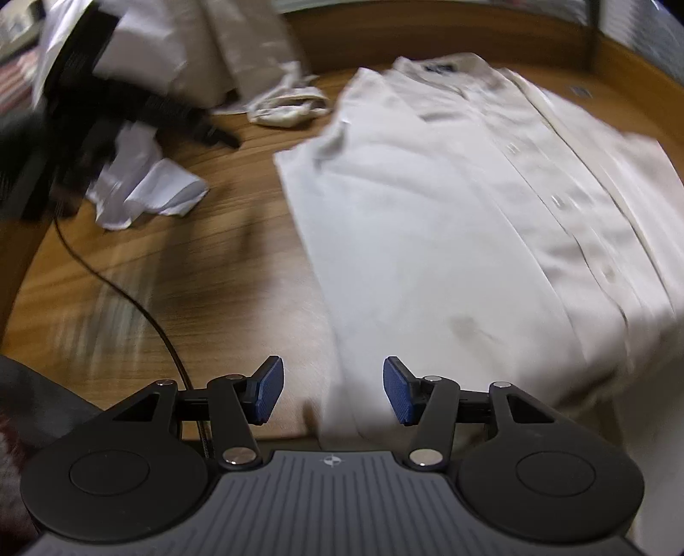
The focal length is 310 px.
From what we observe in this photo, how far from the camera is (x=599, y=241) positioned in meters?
0.199

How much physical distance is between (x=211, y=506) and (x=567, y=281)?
0.250 meters

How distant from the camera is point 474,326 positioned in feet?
0.614

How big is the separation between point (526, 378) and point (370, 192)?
7.68 inches

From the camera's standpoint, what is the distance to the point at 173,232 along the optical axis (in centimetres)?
29.8

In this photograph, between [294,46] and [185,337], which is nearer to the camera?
[185,337]

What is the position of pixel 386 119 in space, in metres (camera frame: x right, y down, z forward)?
(0.063, -0.190, 0.318)

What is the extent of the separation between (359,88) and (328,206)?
0.210 m

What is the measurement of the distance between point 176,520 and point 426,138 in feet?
1.159

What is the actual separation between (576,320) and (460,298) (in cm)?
8.9

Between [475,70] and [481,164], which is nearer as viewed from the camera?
[481,164]

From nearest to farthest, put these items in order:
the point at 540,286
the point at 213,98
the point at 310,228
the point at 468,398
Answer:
the point at 468,398, the point at 540,286, the point at 310,228, the point at 213,98

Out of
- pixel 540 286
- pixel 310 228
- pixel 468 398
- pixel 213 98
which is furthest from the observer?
pixel 213 98

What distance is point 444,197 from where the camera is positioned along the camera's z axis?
25.3cm

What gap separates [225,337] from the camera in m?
0.220

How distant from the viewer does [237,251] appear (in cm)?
26.5

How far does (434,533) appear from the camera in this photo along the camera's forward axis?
0.033 meters

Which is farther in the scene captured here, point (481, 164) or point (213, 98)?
point (213, 98)

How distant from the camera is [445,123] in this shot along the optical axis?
32.7cm

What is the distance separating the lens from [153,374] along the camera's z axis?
21.2 centimetres

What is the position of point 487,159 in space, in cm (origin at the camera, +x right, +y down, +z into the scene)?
(16.0, -13.3, 27.9)

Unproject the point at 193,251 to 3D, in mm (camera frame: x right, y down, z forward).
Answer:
(-126, -36, 276)

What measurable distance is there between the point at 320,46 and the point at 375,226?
1.444 ft
